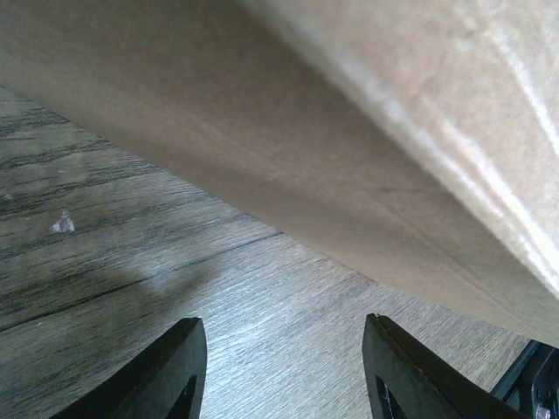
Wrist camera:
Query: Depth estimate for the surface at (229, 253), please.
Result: 12.1 centimeters.
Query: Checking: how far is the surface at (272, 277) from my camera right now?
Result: 13.2 centimeters.
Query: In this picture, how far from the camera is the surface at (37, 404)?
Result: 8.9 centimeters.
